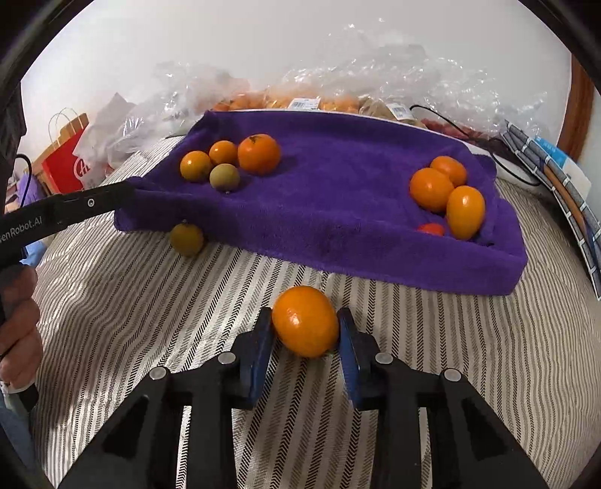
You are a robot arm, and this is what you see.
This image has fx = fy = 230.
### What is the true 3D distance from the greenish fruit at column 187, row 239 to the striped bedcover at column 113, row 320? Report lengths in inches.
3.4in

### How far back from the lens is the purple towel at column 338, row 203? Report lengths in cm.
18.2cm

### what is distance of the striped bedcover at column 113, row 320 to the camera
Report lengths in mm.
121mm

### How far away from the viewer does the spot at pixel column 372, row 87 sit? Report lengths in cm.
31.1cm

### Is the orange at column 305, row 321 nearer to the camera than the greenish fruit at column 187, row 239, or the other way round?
the orange

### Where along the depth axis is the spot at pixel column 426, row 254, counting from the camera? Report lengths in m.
0.120m

